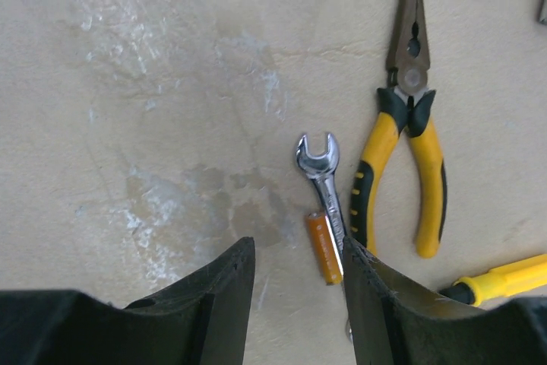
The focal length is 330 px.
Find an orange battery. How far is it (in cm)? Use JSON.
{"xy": [317, 224], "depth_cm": 18.1}
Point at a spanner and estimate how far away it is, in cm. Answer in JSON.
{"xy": [317, 166], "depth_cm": 17.5}
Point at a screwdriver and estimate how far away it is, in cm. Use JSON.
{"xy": [519, 277], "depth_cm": 21.8}
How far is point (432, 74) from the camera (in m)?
0.188
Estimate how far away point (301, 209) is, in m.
0.182
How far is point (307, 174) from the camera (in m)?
0.176
